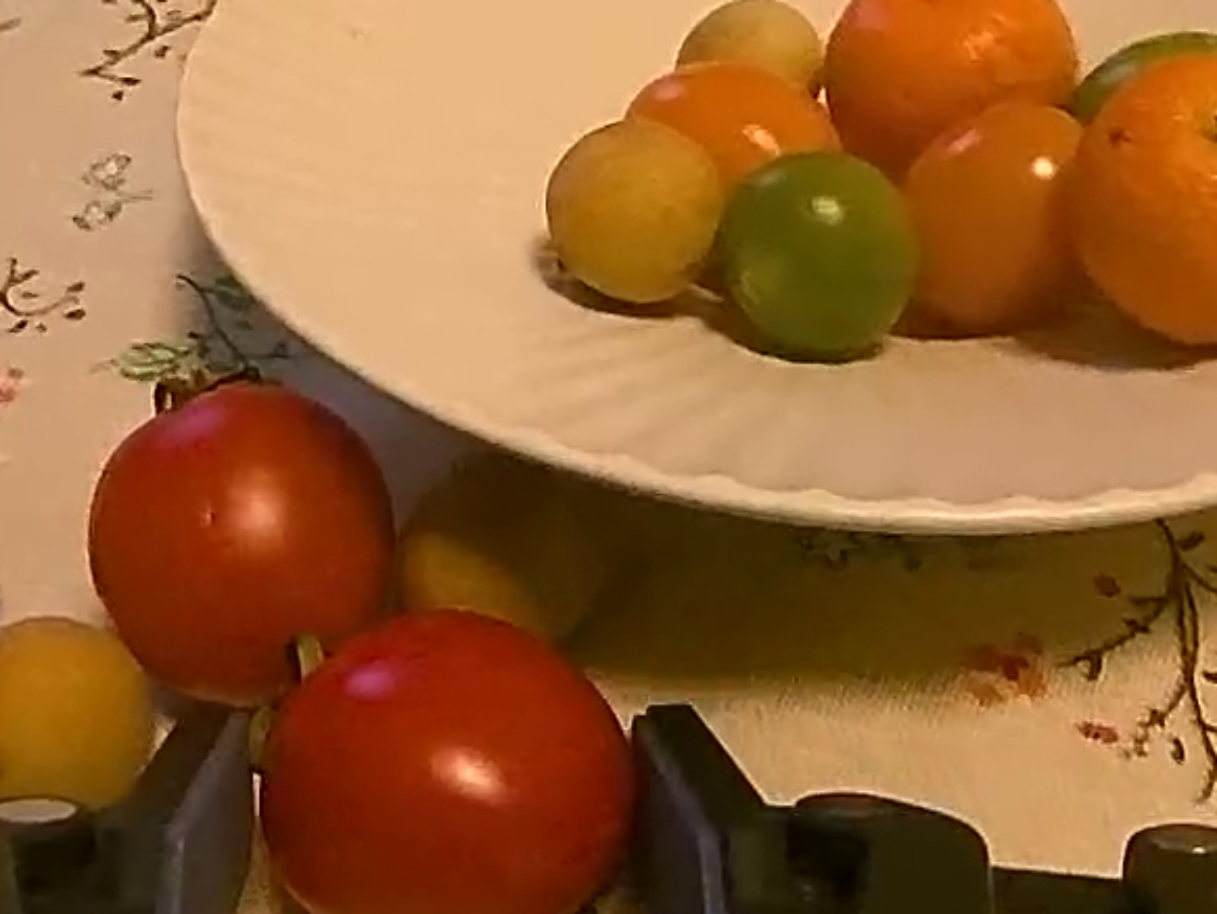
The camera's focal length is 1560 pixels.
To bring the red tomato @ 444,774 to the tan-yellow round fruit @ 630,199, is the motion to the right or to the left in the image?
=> right
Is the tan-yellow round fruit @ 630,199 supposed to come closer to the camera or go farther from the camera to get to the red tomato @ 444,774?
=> closer
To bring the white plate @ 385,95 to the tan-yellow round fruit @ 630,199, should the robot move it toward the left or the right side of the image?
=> right
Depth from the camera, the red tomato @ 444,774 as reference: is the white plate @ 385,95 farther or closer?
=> farther
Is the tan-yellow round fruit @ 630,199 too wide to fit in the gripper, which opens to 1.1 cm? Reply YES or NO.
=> YES
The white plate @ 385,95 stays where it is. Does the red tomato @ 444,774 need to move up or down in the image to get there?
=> up
